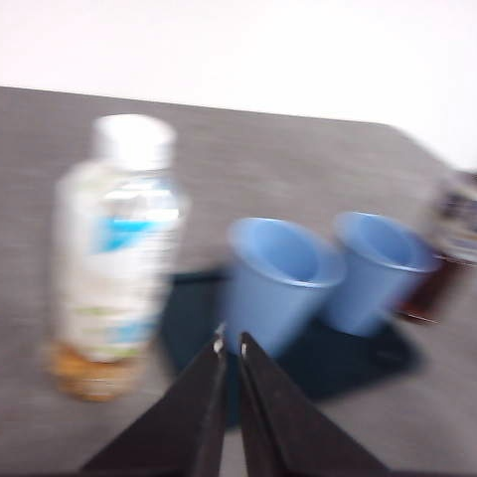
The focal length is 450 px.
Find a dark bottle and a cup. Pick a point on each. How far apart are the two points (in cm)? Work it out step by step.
Dark bottle: pixel (476, 203), depth ≈ 43.8 cm
Cup: pixel (383, 278), depth ≈ 41.9 cm
Difference across the image ≈ 12.0 cm
Depth difference = 43.8 - 41.9 = 1.9 cm
Straight-line distance = √(difference across the image² + depth difference²) = √(12.0² + 1.9²) = 12.1 cm
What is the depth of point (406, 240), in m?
0.46
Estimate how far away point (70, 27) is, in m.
0.65
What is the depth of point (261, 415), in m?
0.08
